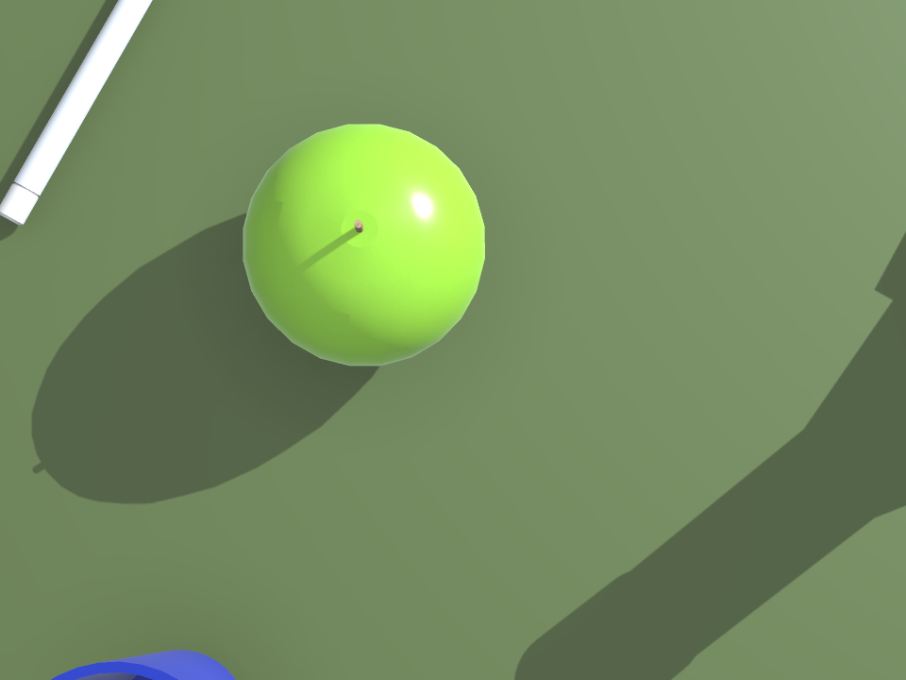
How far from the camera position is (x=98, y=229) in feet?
1.810

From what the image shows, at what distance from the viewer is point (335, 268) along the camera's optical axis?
479 millimetres

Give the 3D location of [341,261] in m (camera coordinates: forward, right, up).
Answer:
(0.479, -0.035, 0.024)

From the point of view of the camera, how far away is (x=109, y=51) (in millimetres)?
547

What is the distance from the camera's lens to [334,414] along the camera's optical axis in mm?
548

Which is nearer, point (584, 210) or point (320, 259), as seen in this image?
point (320, 259)

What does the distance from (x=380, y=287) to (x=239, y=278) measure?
89 mm

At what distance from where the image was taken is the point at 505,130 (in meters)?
0.557

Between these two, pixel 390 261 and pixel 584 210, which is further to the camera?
pixel 584 210

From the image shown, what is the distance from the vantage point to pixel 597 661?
543mm

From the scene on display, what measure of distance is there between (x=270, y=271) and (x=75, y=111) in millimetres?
111

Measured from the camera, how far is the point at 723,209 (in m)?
0.556

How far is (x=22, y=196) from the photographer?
21.35 inches

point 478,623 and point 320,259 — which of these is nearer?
point 320,259

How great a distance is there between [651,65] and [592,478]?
0.151 meters

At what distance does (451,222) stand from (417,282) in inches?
0.89

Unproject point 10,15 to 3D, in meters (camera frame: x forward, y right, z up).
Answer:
(0.557, -0.160, 0.117)

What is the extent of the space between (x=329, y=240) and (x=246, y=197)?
0.280 ft

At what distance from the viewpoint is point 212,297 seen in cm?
55.1

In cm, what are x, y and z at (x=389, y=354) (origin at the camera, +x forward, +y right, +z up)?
(50.1, -2.1, -0.5)

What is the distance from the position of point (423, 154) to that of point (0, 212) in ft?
0.517
